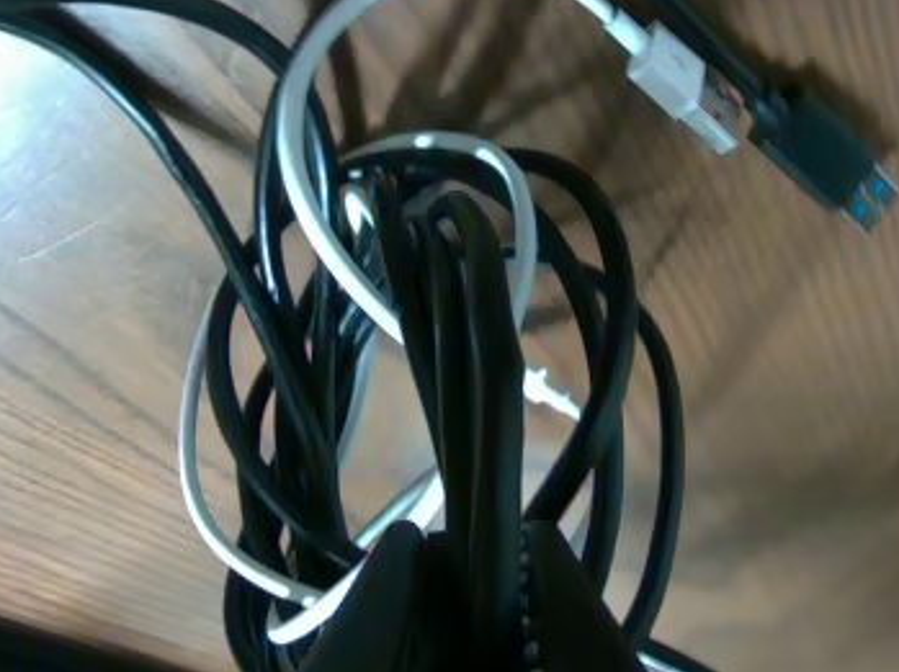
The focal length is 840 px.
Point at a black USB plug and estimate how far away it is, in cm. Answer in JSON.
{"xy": [804, 132], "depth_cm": 17.7}
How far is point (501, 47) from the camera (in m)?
0.155
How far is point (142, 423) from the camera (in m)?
0.222
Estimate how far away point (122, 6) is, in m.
0.134
